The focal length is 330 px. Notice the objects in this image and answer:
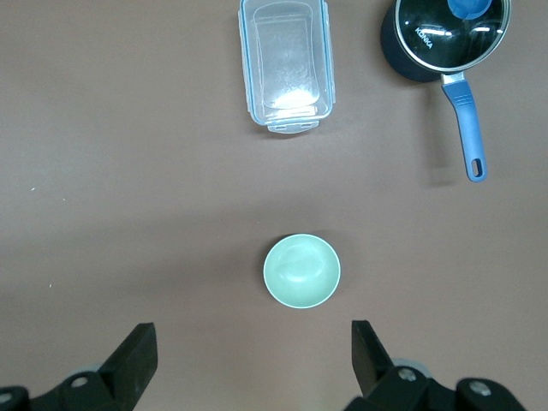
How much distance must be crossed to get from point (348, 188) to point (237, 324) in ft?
1.101

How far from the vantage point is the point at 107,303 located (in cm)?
63.9

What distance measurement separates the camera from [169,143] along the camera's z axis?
600 millimetres

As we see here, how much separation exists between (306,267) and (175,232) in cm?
25.3

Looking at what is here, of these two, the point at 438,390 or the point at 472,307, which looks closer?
the point at 438,390

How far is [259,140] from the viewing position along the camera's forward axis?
0.601m

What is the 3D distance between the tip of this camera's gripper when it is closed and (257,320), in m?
0.504

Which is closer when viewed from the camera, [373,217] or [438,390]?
[438,390]

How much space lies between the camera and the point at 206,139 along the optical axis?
599mm

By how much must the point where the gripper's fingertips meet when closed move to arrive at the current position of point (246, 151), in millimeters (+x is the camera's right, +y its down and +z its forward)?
(-44, -159, 439)

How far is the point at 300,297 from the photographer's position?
612 mm

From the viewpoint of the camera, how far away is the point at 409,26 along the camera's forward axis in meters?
0.518

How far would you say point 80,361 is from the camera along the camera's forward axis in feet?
2.128

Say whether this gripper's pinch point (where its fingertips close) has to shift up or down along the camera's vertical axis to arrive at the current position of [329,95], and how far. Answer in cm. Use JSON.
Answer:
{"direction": "up", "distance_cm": 24.2}

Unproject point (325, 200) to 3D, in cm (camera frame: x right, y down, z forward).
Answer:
(9.2, -1.1, 61.5)

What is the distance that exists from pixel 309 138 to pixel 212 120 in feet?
0.582

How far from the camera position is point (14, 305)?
0.637 meters

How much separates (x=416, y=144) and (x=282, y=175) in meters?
0.251

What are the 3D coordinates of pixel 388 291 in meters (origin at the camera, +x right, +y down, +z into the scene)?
(0.216, 0.163, 0.636)

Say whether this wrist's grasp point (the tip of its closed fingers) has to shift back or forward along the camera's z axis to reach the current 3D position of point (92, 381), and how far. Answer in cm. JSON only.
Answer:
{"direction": "back", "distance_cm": 6.0}

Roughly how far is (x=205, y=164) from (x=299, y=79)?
0.727ft

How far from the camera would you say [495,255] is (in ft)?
2.060

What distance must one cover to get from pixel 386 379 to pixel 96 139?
64.0 centimetres

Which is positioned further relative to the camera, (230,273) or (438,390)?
(230,273)

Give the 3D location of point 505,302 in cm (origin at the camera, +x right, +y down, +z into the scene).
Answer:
(44.7, 18.7, 63.9)
